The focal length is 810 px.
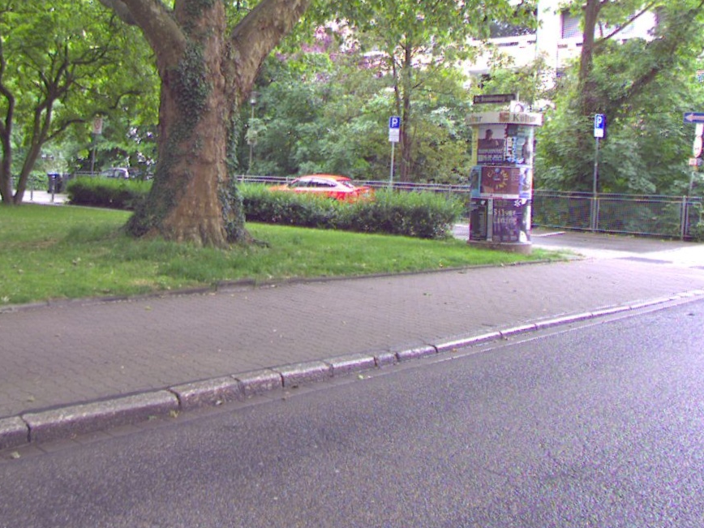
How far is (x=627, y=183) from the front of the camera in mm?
28129

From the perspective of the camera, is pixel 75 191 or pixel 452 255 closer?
pixel 452 255

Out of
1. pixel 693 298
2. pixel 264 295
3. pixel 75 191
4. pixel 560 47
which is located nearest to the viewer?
pixel 264 295

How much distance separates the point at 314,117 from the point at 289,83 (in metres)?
1.90

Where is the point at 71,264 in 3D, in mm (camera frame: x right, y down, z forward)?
(-3554, 37, 9877)

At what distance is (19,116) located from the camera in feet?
93.2

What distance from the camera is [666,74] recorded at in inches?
1052

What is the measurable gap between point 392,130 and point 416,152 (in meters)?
4.92

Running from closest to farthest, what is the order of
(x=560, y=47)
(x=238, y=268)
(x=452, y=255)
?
(x=238, y=268) < (x=452, y=255) < (x=560, y=47)

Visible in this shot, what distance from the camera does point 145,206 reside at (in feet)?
39.2

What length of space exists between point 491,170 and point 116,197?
578 inches

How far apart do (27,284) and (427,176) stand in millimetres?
26287

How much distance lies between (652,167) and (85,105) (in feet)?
63.3

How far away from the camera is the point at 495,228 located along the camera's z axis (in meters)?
17.3

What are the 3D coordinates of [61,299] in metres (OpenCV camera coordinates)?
(-3.02, 0.38, 8.08)

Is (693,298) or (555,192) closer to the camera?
(693,298)

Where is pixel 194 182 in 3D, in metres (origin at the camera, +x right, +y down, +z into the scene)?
(-2.37, -1.18, 11.98)

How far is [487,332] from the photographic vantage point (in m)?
8.87

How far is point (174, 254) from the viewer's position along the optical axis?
10.9 meters

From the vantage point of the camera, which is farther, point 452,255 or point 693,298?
point 452,255

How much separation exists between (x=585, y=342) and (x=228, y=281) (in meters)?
3.98

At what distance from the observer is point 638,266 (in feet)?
54.6

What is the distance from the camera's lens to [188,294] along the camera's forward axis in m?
9.34
